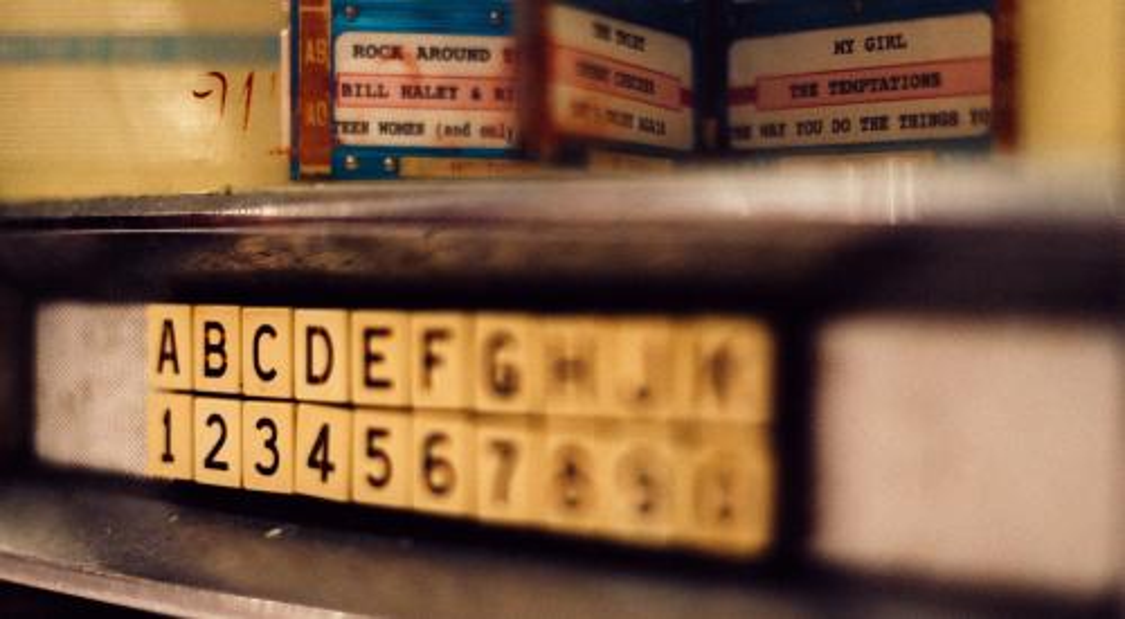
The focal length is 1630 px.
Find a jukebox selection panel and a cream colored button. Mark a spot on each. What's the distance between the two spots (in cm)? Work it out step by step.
Jukebox selection panel: at (480, 417), depth: about 32.6 cm
Cream colored button: at (509, 469), depth: about 32.3 cm
Offset across the image: about 1.2 cm
Depth offset = 32.6 - 32.3 = 0.3 cm
Total distance = sqrt(offset across the image^2 + depth offset^2) = sqrt(1.2^2 + 0.3^2) = 1.2 cm
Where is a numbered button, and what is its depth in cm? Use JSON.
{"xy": [727, 489], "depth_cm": 30.6}
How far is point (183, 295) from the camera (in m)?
0.371
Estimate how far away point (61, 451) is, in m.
0.397
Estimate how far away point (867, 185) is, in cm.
27.4
